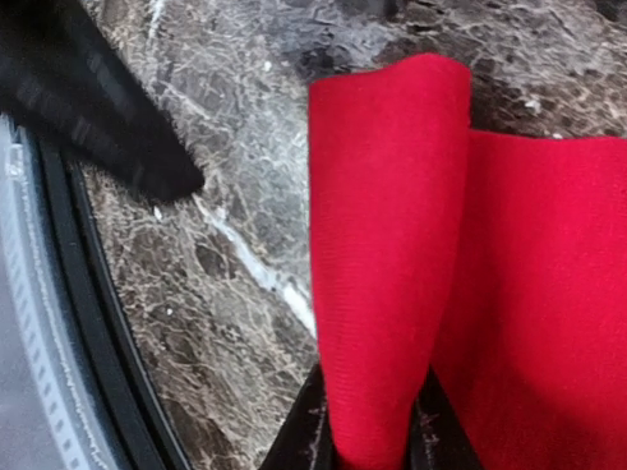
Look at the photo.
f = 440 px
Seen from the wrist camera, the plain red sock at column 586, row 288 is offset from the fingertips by 3.8 centimeters right.
